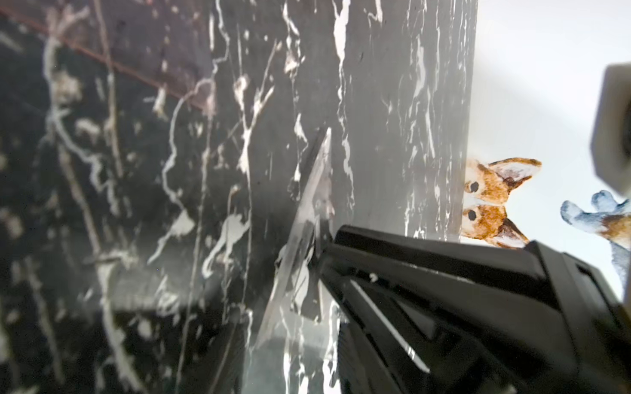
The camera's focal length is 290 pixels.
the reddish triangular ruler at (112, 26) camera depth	5.6 cm
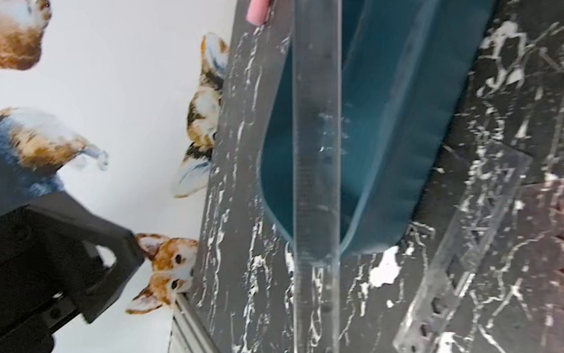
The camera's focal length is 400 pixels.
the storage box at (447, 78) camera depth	25.1 cm
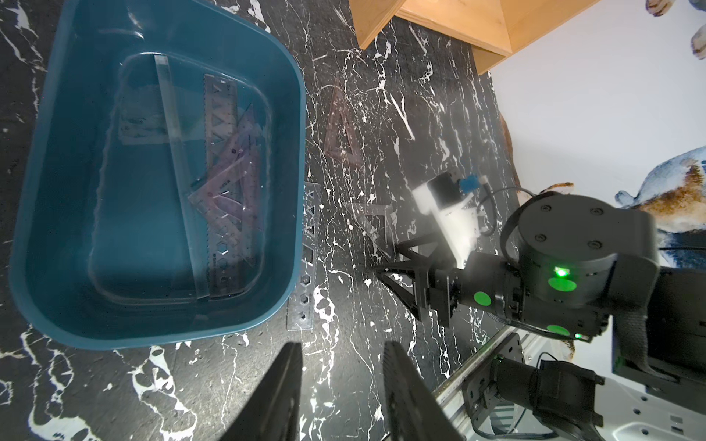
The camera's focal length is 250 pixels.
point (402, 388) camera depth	7.0 cm
